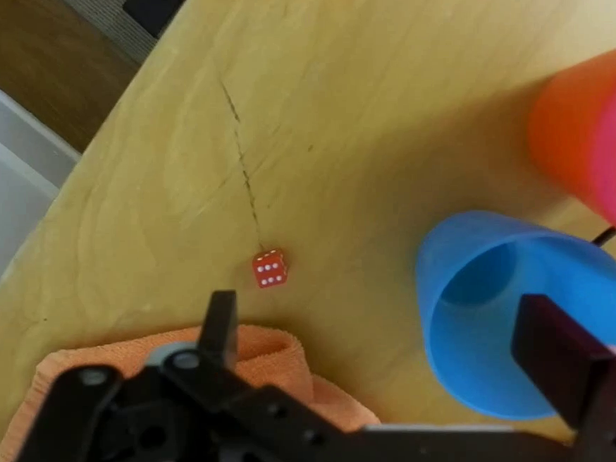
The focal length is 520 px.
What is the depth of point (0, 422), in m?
0.33
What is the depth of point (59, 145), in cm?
107.7
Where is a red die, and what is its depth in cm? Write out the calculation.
Pixel: (270, 269)
Endpoints: (265, 250), (274, 286)
Apparent size = √((274 - 265)² + (286 - 250)²) = 37 px
Actual size ≈ 1.9 cm
Distance = focal length · actual size / apparent size = 520 · 1.9 / 37 = 26.7 cm
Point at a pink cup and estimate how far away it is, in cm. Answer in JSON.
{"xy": [607, 155], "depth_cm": 16.2}
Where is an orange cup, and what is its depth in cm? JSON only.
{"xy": [562, 133], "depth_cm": 20.1}
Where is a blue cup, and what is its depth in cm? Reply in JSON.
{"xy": [482, 321], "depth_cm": 26.7}
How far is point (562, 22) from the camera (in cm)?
23.6
